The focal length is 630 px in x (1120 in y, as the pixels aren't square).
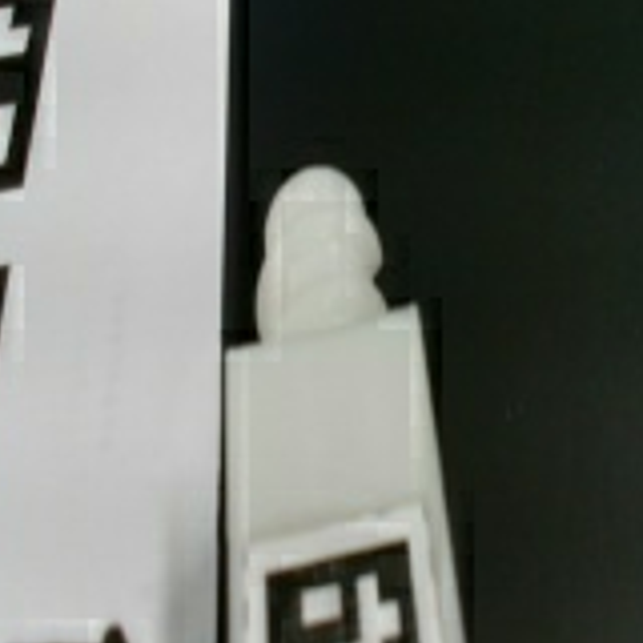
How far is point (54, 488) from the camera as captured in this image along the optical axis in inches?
5.07

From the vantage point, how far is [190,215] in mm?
152

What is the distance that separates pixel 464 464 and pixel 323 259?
0.119 feet

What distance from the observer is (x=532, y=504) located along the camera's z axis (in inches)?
4.62

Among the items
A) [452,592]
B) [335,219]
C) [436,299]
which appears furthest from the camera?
[436,299]

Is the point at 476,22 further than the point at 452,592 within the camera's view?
Yes

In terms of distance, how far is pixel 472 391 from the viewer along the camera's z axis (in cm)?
12.7

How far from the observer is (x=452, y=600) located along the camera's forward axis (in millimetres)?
83

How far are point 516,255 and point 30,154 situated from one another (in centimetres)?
12.0

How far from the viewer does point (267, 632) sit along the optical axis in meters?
0.083

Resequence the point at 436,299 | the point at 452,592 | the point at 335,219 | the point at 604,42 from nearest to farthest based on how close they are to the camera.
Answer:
1. the point at 452,592
2. the point at 335,219
3. the point at 436,299
4. the point at 604,42

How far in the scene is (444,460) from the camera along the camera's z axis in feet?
0.402

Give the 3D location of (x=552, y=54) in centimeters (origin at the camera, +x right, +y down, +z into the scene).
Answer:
(5.9, -3.8, 16.0)

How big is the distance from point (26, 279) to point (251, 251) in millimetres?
52

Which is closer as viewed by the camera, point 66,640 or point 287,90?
point 66,640

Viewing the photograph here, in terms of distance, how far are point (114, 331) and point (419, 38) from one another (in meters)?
0.087

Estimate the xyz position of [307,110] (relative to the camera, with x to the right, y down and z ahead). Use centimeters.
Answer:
(-0.3, -3.0, 16.1)

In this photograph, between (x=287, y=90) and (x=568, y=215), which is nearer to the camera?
(x=568, y=215)

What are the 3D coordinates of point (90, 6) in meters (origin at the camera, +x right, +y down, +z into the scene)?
(-0.065, -0.050, 0.184)

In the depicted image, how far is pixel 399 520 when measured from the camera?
87 mm

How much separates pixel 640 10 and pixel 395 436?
0.379 ft

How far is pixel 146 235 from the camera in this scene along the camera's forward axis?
0.151m

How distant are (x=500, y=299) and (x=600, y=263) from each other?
23 millimetres
